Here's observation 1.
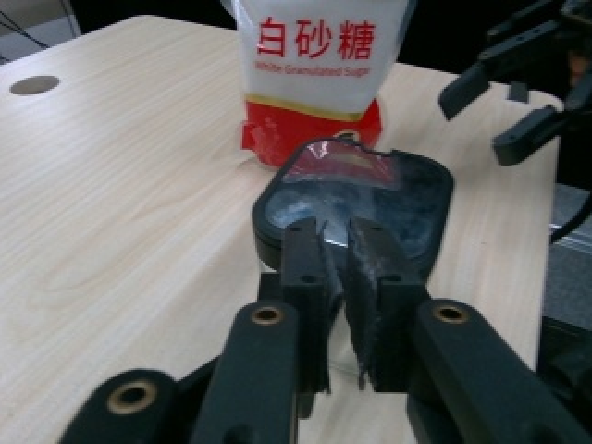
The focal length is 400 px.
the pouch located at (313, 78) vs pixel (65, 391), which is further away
the pouch located at (313, 78)
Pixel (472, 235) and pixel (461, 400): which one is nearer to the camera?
pixel (461, 400)
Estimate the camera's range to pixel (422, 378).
about 7.3 cm
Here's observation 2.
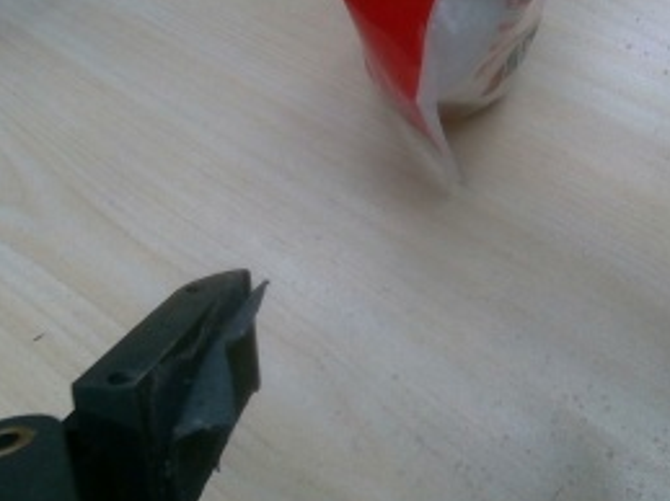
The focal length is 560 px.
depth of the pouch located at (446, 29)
about 12.3 cm
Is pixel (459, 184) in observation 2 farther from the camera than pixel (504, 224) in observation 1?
no
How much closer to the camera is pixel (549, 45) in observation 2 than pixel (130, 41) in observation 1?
35.4 cm
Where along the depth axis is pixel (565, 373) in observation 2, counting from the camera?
about 13.1 cm
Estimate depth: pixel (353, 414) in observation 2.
about 13.5 cm
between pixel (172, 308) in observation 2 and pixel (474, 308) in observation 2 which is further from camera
pixel (474, 308) in observation 2
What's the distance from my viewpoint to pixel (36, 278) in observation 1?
about 24.7 cm
